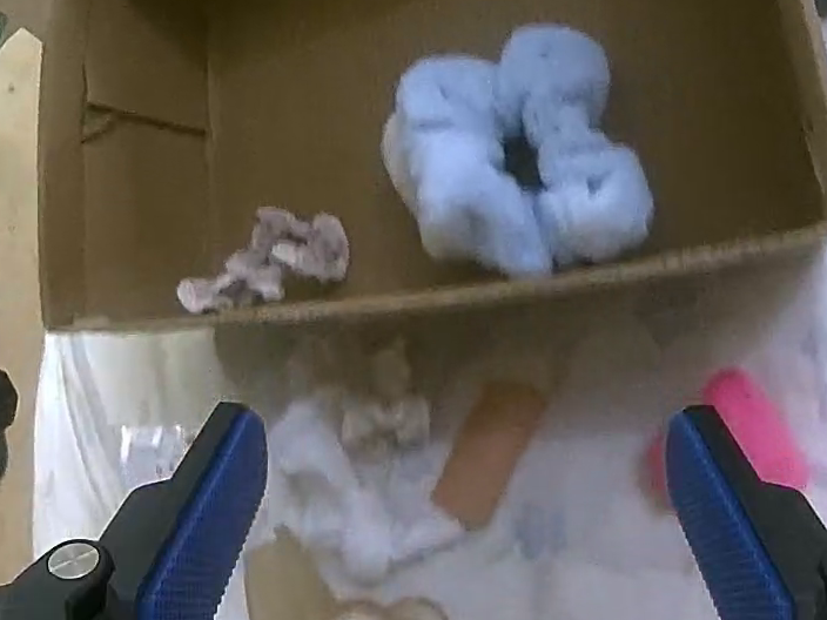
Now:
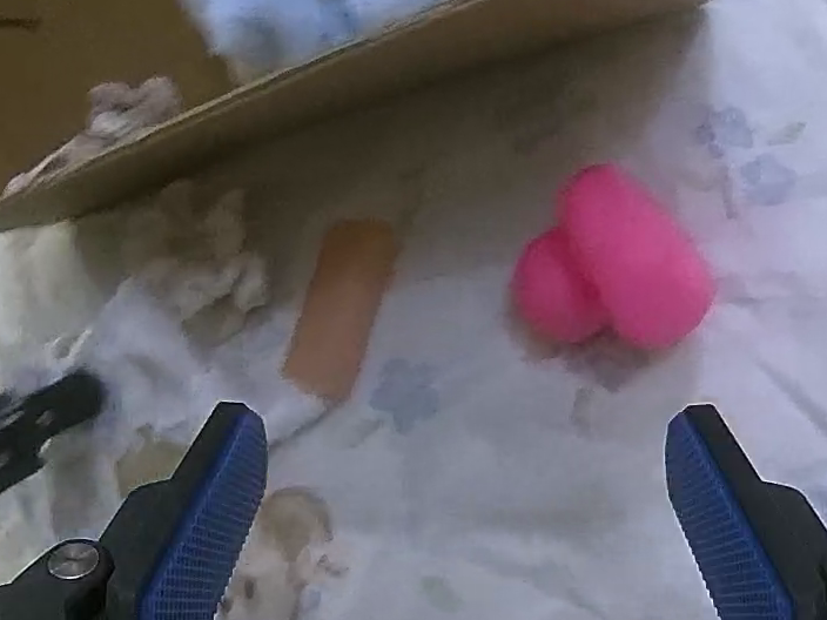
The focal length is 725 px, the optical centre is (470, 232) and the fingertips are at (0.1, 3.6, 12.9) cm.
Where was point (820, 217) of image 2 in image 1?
out of view
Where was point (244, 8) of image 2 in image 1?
[457, 195]
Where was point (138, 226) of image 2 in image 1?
[304, 349]
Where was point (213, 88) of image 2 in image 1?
[395, 245]
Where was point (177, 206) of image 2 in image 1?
[348, 340]
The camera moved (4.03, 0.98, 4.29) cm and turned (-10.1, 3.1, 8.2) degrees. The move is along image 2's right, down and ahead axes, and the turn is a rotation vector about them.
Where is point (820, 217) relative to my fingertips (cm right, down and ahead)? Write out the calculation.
Match in image 1: out of view, so can't triangulate
Depth by eye ≈ 16.8 cm
Right of the camera ≈ 8.8 cm
Down from the camera ≈ -0.4 cm
From the fingertips = (right, down, depth) − fingertips = (8.8, -0.4, 16.8) − (0.1, 3.6, 12.9) = (8.7, -4.0, 3.9) cm
Between the fingers? no
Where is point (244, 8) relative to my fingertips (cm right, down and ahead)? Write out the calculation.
Match in image 1: (457, 195)
Lens distortion: too large to triangulate
Depth by eye ≈ 18.3 cm
Right of the camera ≈ -6.1 cm
Down from the camera ≈ -6.1 cm
From the fingertips = (right, down, depth) − fingertips = (-6.1, -6.1, 18.3) − (0.1, 3.6, 12.9) = (-6.2, -9.7, 5.4) cm
Between the fingers? no
